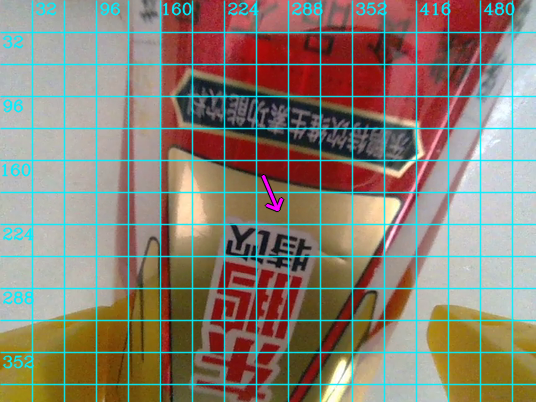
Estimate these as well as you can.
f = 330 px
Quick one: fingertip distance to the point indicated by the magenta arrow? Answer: 5.4 centimetres.
